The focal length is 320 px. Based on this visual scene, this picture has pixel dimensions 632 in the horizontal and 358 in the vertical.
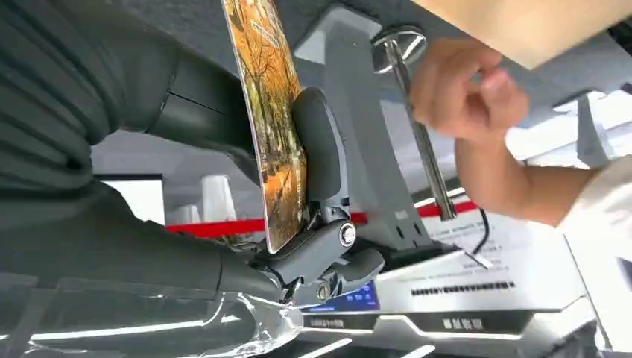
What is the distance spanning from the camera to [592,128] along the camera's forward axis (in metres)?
2.834

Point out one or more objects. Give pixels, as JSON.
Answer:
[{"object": "card", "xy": [270, 120]}]

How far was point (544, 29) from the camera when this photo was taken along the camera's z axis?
0.429 metres

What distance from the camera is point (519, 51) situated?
471 millimetres

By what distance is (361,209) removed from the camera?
1.243 metres

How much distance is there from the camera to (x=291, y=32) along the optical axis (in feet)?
4.720

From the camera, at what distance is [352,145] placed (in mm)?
1268

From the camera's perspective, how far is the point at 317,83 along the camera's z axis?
73.70 inches

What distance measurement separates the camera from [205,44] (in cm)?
138.2
